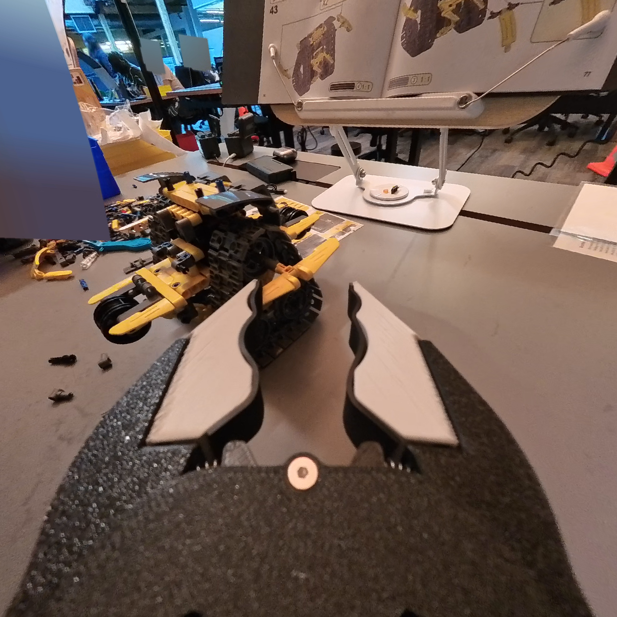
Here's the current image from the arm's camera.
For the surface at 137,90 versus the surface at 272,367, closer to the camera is the surface at 272,367.
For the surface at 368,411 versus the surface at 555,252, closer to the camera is the surface at 368,411.
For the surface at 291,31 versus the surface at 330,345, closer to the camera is the surface at 330,345.
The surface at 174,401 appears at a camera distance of 7.0 centimetres.
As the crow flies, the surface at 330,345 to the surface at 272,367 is 5.4 centimetres.
